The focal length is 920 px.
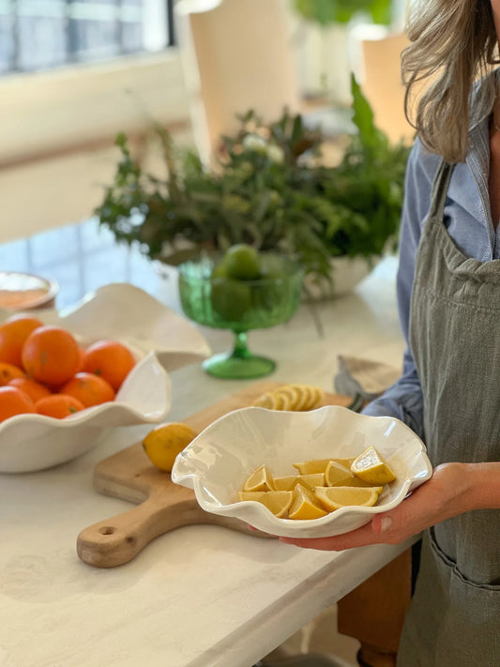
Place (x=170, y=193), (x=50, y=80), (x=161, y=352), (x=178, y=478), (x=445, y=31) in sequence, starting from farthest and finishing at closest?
(x=50, y=80) → (x=170, y=193) → (x=161, y=352) → (x=445, y=31) → (x=178, y=478)

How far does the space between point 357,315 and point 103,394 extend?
2.29 feet

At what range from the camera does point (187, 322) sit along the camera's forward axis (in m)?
1.31

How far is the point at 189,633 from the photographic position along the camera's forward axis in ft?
2.70

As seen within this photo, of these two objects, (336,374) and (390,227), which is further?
(390,227)

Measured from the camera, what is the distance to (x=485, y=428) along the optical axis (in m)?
0.95

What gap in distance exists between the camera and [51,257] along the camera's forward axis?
7.12ft

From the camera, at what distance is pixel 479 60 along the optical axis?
40.8 inches

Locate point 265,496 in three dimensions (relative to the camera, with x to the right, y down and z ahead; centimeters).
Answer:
(1, 15, 82)

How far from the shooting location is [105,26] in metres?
4.61

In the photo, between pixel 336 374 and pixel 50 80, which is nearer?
pixel 336 374

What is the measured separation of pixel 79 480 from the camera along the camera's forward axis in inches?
43.2

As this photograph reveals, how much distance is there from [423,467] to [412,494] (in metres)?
0.03

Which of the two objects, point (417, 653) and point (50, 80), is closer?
point (417, 653)

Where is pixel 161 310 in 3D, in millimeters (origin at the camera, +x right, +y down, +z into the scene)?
(-128, -33, 1335)

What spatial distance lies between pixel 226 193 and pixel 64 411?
2.27 ft

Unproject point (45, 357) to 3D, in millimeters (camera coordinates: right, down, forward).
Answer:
(-248, 30, 1113)

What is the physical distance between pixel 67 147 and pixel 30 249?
2.94 feet

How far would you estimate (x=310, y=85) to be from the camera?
5.97 metres

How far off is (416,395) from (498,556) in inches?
8.4

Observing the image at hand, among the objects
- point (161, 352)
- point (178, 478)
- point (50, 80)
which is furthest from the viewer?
point (50, 80)

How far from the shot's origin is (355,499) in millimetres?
813

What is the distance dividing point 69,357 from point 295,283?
0.42 m
